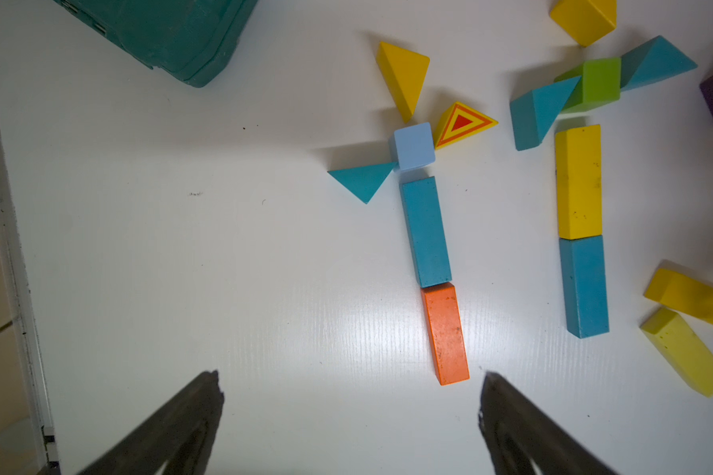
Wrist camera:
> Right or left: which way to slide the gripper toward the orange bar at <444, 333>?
right
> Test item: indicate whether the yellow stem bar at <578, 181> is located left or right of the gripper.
right
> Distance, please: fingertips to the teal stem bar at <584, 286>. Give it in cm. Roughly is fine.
26
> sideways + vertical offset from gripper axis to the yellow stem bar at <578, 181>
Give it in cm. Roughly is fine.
right 20, up 2
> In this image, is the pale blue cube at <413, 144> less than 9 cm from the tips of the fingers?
nope
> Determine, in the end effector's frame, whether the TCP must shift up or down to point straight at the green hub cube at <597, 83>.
up
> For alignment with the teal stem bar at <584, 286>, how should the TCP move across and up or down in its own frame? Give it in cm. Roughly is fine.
right 22, down 6
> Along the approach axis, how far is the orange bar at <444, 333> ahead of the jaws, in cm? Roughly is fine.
12
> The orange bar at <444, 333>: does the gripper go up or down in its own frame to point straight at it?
down
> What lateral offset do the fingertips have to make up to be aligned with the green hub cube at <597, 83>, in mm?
right 193
